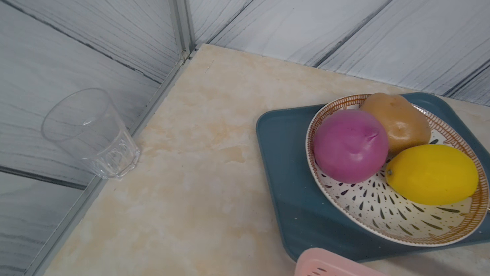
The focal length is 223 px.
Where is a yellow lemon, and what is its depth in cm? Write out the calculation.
Position in the image: (434, 173)
Endpoints: (432, 144), (432, 205)
Apparent span = 205 - 144 = 61 px
Actual span ~ 6.3 cm
Distance = focal length * actual span / apparent span = 223 * 6.3 / 61 = 23.0 cm
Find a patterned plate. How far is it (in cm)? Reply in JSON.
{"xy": [380, 210], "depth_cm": 26.9}
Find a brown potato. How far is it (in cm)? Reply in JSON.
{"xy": [397, 120], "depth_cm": 26.8}
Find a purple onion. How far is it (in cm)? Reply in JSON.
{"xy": [350, 145], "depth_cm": 24.5}
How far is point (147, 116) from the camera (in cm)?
37.7
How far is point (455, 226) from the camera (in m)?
0.237
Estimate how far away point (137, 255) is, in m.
0.259
